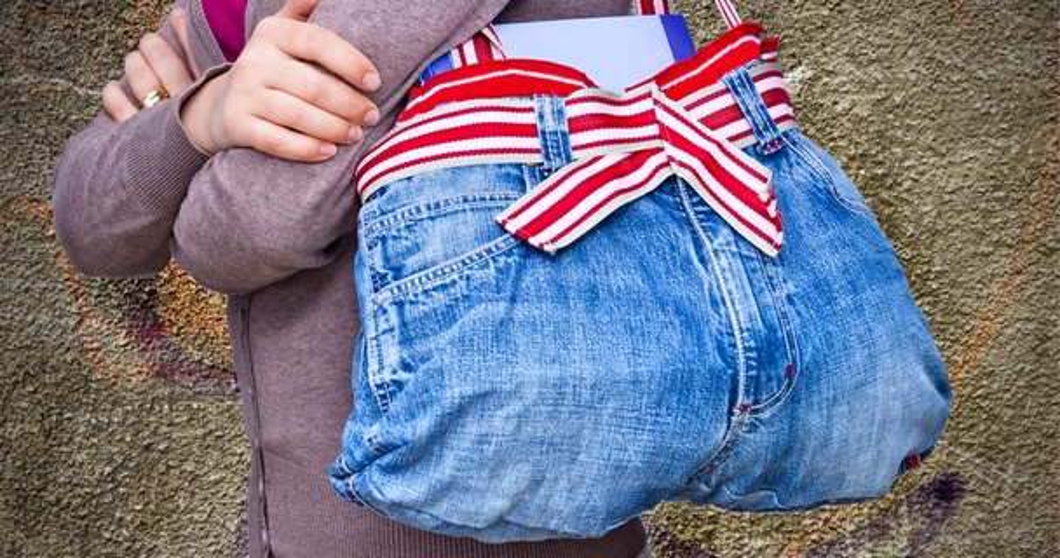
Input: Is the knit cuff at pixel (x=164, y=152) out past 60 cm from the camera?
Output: Yes
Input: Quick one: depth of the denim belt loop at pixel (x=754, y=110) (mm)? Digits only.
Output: 1091
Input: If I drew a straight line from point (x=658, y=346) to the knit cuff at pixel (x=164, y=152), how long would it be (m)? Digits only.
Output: 0.378
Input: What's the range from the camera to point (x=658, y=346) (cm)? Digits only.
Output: 99.2
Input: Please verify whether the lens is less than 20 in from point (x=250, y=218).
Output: No
